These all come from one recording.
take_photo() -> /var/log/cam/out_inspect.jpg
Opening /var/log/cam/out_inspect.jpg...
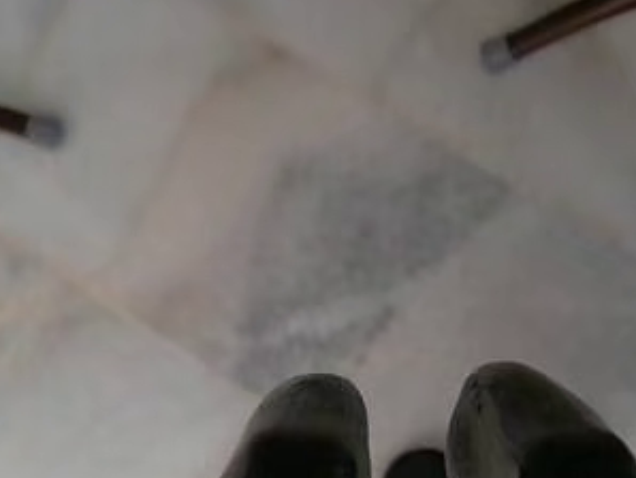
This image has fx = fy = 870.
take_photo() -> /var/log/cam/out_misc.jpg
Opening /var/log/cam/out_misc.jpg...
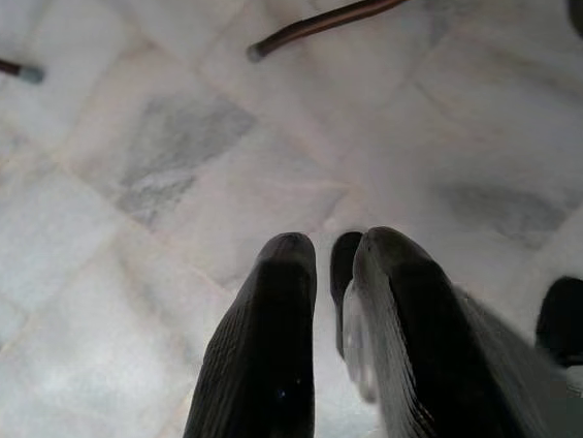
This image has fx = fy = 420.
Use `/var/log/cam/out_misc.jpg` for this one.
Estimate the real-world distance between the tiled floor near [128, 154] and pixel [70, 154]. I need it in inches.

3.9 in

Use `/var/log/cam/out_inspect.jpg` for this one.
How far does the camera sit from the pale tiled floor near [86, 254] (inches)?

27.6 in

